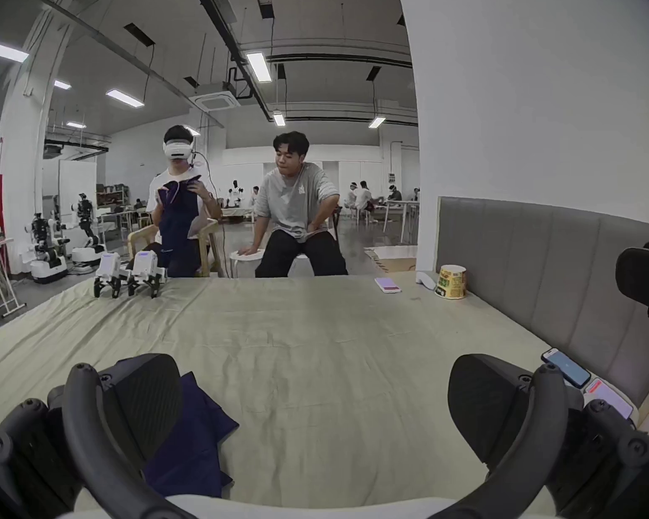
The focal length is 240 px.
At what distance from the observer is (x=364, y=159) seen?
7.25 m

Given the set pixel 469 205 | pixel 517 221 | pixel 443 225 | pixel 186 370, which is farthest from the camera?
pixel 443 225

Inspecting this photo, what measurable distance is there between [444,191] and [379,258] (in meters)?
1.99

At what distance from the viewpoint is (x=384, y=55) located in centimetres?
383.5

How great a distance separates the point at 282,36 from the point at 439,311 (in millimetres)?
5873

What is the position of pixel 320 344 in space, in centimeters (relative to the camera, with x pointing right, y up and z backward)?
(-1.0, -21.9, -59.0)

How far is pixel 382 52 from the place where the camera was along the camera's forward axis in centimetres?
380.8

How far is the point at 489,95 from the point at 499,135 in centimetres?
19.4

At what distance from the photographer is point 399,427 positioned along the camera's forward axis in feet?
1.10

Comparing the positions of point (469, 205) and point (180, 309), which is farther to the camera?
point (469, 205)

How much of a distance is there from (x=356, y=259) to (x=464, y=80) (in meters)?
2.63

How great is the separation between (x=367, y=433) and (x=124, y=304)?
92.5 cm

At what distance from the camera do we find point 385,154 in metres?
7.24

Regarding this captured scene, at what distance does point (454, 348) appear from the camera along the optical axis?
53.8cm

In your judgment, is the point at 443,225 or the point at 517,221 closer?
the point at 517,221

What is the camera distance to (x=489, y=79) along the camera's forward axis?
2.081ft

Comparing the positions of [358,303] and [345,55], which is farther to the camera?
[345,55]

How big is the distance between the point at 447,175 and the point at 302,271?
105.6 centimetres

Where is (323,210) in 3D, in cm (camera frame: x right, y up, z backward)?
(-0.4, 30.3, -144.4)

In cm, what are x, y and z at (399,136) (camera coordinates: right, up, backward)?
(257.7, 412.6, -709.2)

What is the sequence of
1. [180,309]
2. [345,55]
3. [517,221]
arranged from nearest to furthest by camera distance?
[517,221] < [180,309] < [345,55]

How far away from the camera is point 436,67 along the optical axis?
0.99 meters

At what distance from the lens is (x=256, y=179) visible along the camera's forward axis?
7.48 meters
